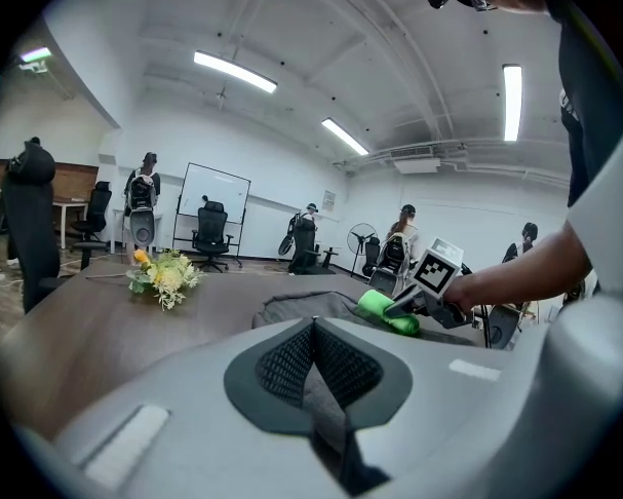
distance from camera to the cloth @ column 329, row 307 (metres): 0.39
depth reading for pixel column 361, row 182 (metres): 4.23
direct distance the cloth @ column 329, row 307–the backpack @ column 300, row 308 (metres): 0.08
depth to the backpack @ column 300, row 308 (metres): 0.36
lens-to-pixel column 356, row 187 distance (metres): 4.37
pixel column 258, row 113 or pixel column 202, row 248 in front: pixel column 202, row 248
